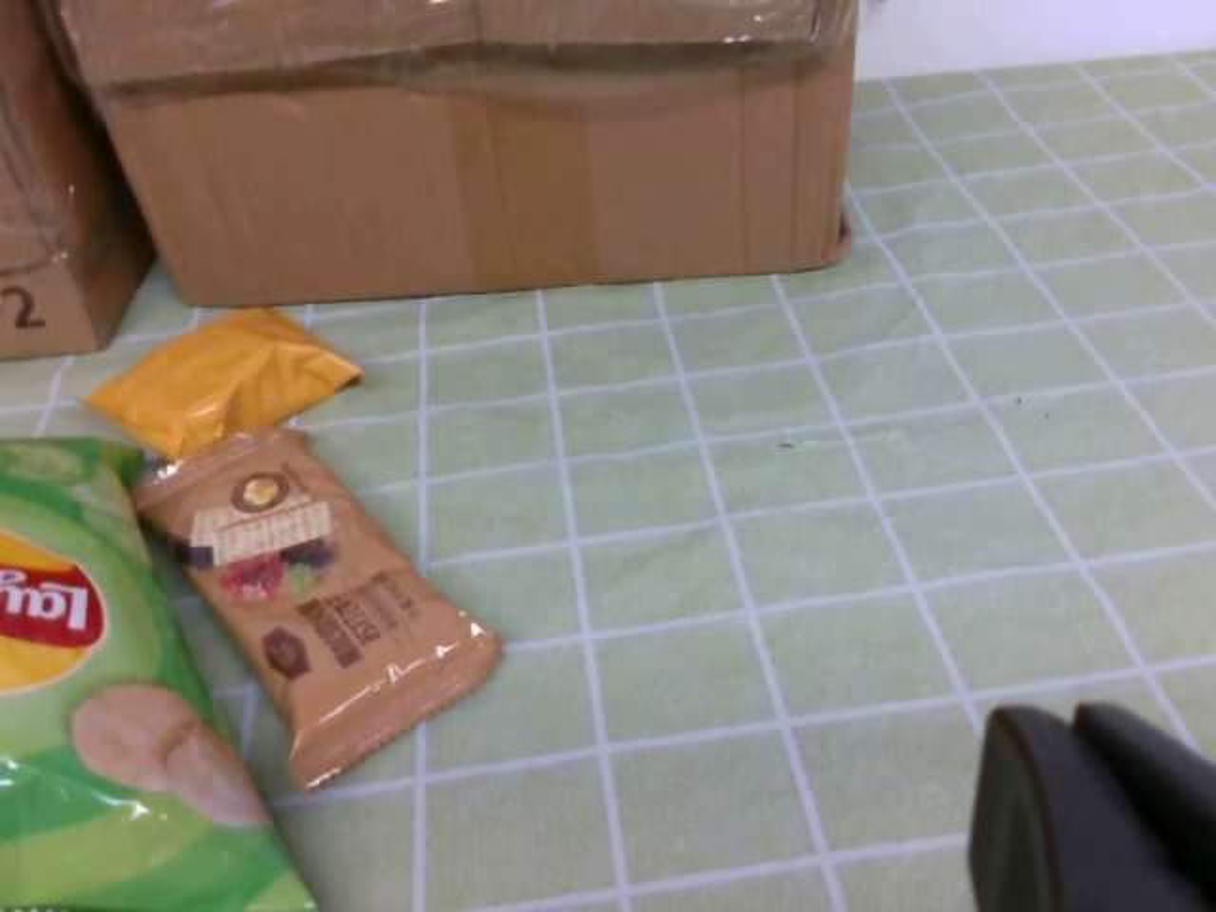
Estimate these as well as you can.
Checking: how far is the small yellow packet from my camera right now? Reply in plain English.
The depth of the small yellow packet is 40.8 cm.
